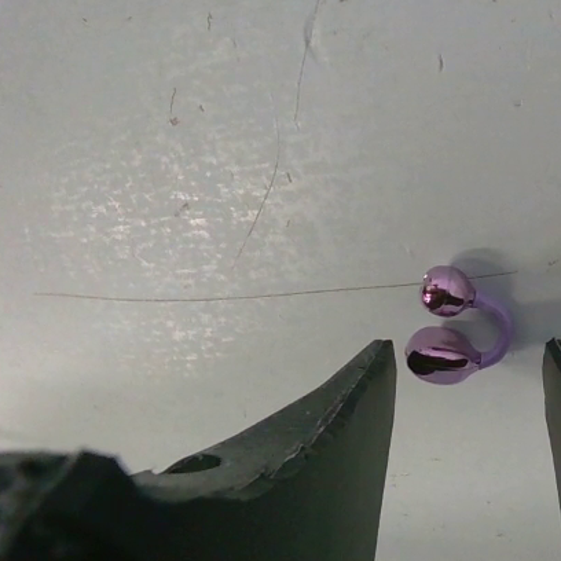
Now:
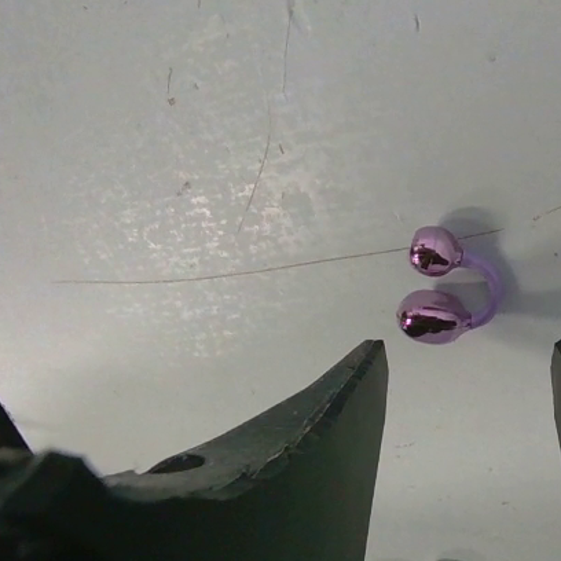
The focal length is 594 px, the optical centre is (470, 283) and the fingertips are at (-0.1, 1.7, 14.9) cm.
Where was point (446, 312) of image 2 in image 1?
[454, 353]
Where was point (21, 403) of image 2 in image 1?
out of view
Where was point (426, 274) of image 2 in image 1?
[437, 314]
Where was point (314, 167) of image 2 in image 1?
[322, 197]
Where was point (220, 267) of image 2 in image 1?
[217, 290]
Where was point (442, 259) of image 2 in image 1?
[454, 299]
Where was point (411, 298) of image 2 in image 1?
[418, 336]
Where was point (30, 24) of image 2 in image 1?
[23, 31]
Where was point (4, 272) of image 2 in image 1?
out of view
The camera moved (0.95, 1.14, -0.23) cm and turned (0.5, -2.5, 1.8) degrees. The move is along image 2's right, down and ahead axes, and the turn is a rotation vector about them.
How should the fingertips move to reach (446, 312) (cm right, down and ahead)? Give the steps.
In image 1: (454, 353)
Lens distortion: small
Corrected for the turn = (454, 353) rotated by (-0.5, 2.5, -1.8) degrees = (482, 358)
Parallax in y = 358 - 312 = 46 px
Pixels from centre = 358 - 283 = 75 px
Depth = (focal length × move down - pixels from centre × move ahead) / parallax = (594 × 1.14 - 75 × (-0.23)) / 46 = (677.16 - (-17.25)) / 46 = 694.41 / 46 = 15.1 cm
Right of the camera = (x - centre x) × depth / focal length = (446 - 470) × 15.1 / 594 = -0.6 cm
Down from the camera = (y - centre y) × depth / focal length = (312 - 283) × 15.1 / 594 = 0.7 cm
Offset = (right, down, depth) - fingertips = (-0.6, 0.7, 15.1) - (-0.1, 1.7, 14.9) = (-0.5, -1.0, 0.2) cm
Between the fingers? maybe
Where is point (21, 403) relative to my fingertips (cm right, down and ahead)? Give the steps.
In image 1: out of view, so can't triangulate
Depth ≈ 28.4 cm
Right of the camera ≈ -21.8 cm
Down from the camera ≈ 5.8 cm
Offset = (right, down, depth) - fingertips = (-21.8, 5.8, 28.4) - (-0.1, 1.7, 14.9) = (-21.7, 4.1, 13.5) cm
Between the fingers? no
